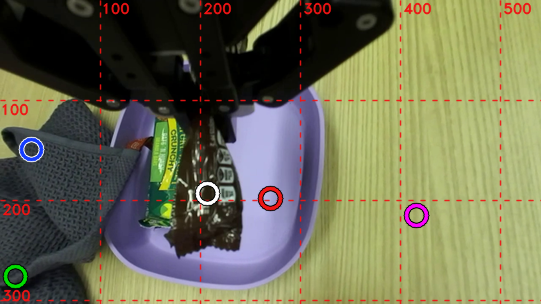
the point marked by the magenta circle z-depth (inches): 9
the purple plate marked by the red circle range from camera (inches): 10
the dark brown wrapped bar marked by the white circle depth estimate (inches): 5
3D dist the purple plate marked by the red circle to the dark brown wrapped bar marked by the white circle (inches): 5
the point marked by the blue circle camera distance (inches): 11
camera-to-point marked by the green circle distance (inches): 10
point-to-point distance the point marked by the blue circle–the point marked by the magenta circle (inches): 13
